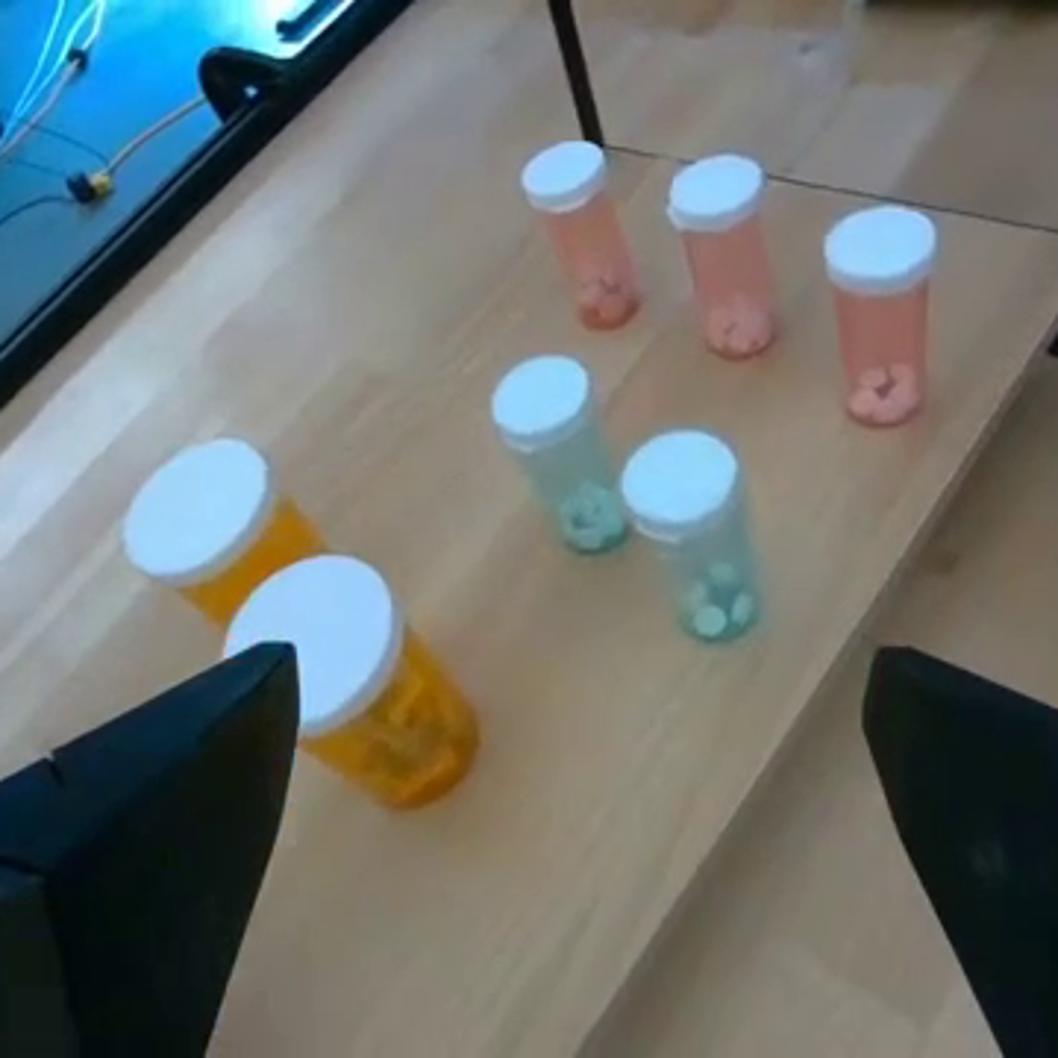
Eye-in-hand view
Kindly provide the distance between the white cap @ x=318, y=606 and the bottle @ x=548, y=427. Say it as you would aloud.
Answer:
Three inches.
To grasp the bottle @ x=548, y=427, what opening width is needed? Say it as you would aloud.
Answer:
One inch.
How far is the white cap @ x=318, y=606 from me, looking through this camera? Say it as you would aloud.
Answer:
Nine inches.
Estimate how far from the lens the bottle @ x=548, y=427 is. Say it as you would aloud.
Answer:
Nine inches.
